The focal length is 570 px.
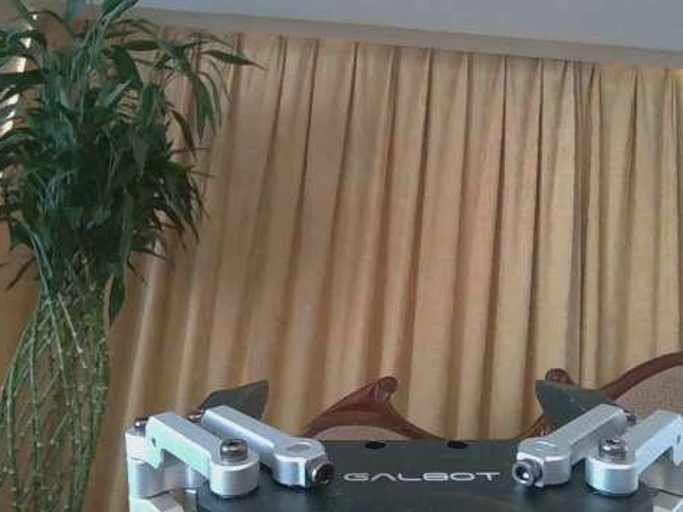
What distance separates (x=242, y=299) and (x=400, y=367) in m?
0.729

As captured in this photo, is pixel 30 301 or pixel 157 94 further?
pixel 30 301

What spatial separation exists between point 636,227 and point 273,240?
1.587 metres

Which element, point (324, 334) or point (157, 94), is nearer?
point (157, 94)

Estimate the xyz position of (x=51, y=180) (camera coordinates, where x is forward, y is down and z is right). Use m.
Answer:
(1.675, -0.217, -0.834)

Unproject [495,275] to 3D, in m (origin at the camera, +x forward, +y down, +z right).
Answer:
(2.387, 0.083, 0.658)

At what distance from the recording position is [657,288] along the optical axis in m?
2.345

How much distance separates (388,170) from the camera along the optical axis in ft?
8.198

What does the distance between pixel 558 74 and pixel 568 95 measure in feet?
0.375

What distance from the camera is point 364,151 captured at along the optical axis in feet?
8.234

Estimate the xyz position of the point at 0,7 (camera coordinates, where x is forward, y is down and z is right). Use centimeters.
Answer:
(248.1, -105.2, -144.1)

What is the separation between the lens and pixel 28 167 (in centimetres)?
175.8

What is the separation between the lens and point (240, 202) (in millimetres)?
2508

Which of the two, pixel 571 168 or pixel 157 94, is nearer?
pixel 157 94

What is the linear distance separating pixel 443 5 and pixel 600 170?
1004mm

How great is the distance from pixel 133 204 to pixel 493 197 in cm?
146.2

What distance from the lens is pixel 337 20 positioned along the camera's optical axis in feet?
7.591

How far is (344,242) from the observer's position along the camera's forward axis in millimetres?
2459

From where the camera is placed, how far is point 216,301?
2454 mm

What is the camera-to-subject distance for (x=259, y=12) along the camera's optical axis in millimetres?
2327

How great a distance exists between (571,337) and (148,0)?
2203 mm
